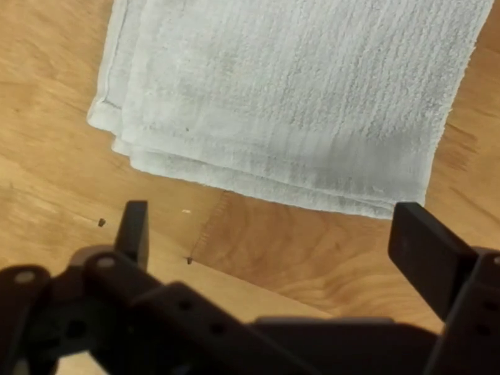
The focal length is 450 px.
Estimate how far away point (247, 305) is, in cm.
32.7
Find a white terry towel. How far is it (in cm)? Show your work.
Pixel: (292, 33)
Endpoints: (115, 0), (460, 78)
Apparent size = sqrt((460 - 115)^2 + (78 - 0)^2) = 354 px
Real size ≈ 20.6 cm
Distance = focal length * real size / apparent size = 450 * 20.6 / 354 = 26.2 cm
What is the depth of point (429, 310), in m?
0.34
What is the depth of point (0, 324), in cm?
9.1
